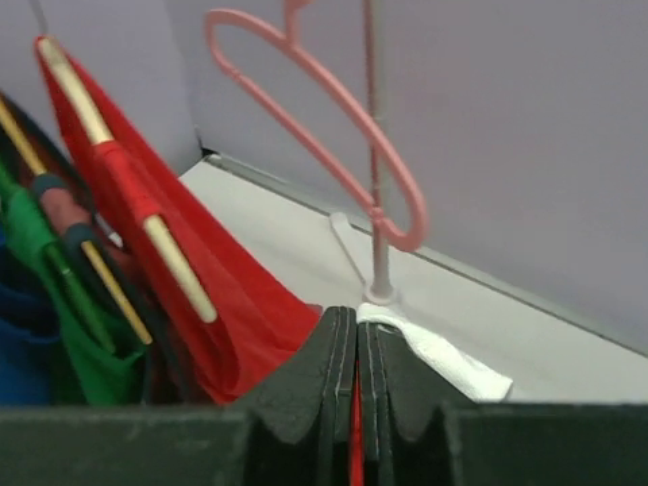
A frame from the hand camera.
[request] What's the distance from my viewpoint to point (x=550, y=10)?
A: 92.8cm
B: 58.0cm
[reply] B
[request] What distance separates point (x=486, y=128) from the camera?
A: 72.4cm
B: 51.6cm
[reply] A
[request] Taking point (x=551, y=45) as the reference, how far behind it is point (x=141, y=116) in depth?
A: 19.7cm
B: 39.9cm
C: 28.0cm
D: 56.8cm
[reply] B
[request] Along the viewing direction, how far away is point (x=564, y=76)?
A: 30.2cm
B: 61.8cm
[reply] B
